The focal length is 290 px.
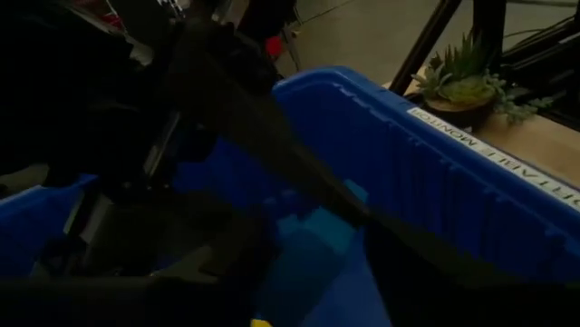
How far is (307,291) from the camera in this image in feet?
0.362

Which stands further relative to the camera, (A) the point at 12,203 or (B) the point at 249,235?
(A) the point at 12,203

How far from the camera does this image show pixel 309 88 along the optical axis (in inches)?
11.74

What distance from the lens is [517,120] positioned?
445 millimetres

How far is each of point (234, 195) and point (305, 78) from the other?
157 mm

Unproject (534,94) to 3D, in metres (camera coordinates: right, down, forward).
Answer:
(0.381, -0.111, 0.457)

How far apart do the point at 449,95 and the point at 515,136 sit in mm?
108

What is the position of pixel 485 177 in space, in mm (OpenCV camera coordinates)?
(101, 6, 152)

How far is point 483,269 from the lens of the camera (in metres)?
0.061

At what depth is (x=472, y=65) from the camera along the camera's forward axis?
438mm

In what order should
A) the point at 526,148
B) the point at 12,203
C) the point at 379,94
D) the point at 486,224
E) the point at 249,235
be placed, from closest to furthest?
the point at 249,235
the point at 486,224
the point at 379,94
the point at 12,203
the point at 526,148

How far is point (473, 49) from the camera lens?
421 mm

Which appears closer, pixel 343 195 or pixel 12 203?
pixel 343 195

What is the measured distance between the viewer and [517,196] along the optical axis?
0.450 ft

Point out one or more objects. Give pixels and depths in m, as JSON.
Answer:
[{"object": "light blue block", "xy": [316, 238], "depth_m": 0.100}]

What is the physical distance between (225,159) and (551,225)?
26.9cm

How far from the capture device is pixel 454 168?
16.7 cm

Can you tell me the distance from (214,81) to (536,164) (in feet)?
1.435
